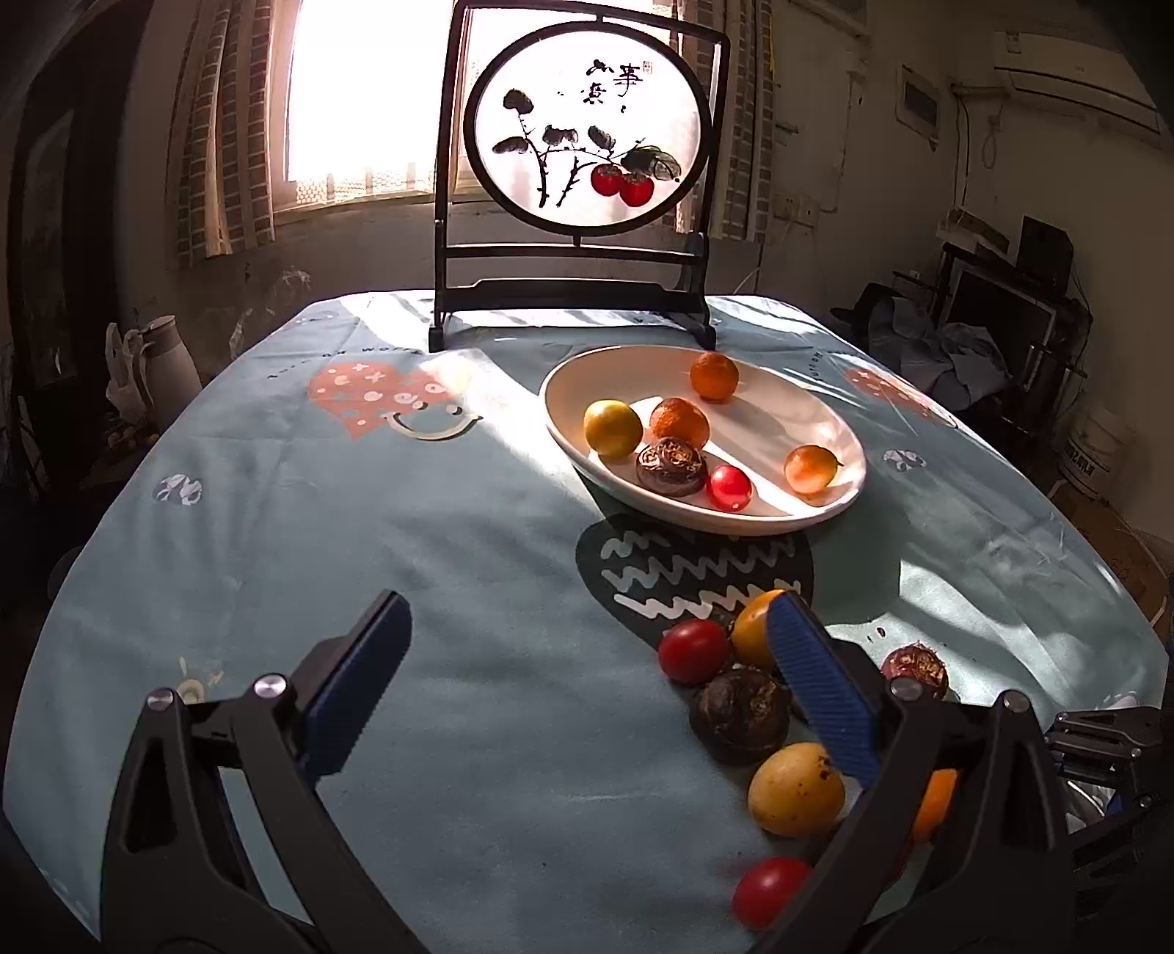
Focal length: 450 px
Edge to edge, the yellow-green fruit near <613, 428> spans 4.0 cm.
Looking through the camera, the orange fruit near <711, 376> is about 39.0 cm away.
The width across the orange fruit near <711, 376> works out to 4.5 cm.
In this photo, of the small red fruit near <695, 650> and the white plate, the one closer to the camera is the small red fruit.
